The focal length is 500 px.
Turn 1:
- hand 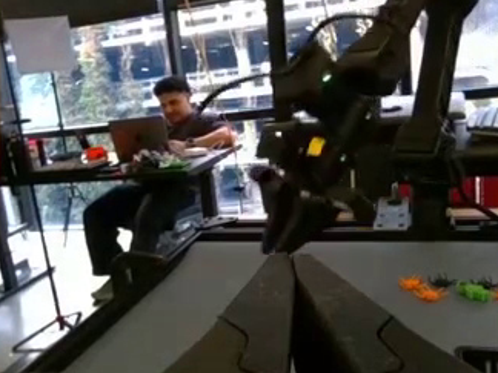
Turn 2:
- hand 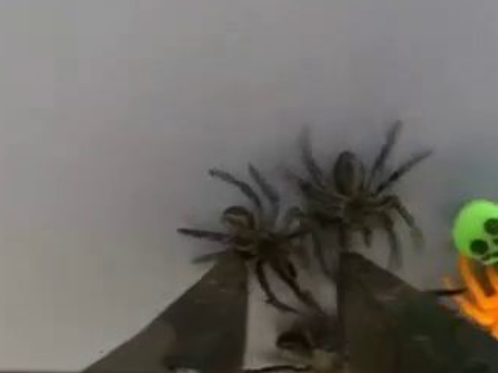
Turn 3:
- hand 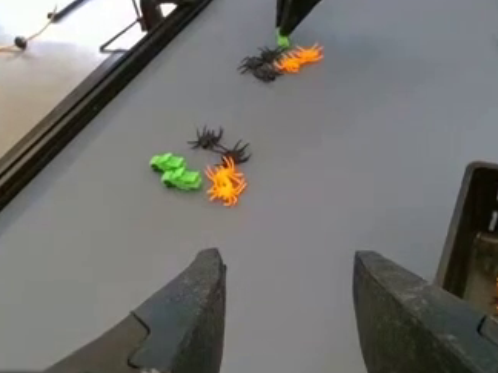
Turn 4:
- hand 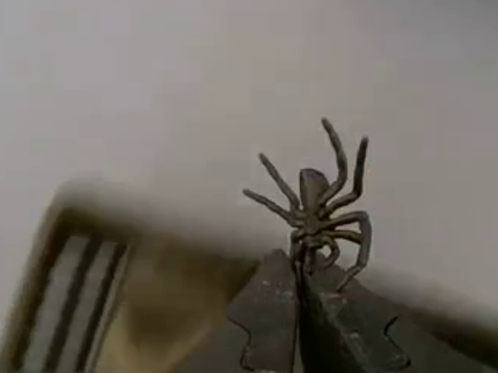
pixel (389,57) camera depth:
0.21 metres
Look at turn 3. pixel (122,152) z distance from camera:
0.46 metres
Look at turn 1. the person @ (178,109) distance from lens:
2.74 metres
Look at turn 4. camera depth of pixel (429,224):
0.20 metres
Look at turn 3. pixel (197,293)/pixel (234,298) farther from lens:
Pixel (234,298)
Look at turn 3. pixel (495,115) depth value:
0.42 metres
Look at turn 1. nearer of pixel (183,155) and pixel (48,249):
Pixel (183,155)
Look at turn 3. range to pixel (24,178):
0.45 metres
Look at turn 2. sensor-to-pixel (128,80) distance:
0.10 metres
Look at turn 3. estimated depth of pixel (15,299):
0.36 metres
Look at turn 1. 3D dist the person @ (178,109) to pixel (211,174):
0.48 metres
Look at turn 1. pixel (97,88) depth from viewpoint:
3.38 metres
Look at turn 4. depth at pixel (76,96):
0.21 metres
